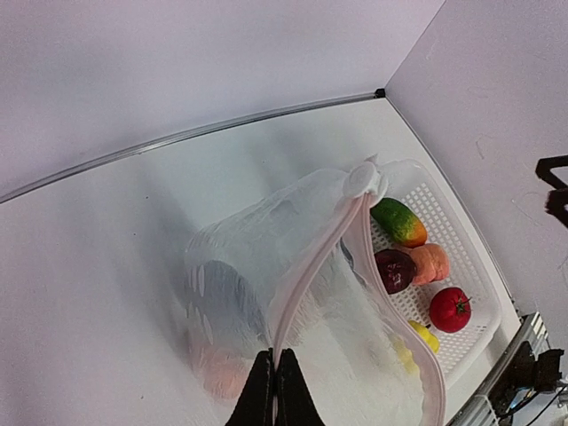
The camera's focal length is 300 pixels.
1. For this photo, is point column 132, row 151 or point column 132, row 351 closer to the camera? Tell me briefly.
That would be point column 132, row 351.
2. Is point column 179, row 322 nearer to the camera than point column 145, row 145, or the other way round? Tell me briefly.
Point column 179, row 322 sits closer.
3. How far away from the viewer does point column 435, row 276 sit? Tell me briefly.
It's about 45.3 cm away.
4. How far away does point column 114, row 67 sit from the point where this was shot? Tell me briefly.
That's 35.0 cm.
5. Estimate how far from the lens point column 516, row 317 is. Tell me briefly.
It's about 55.0 cm away.
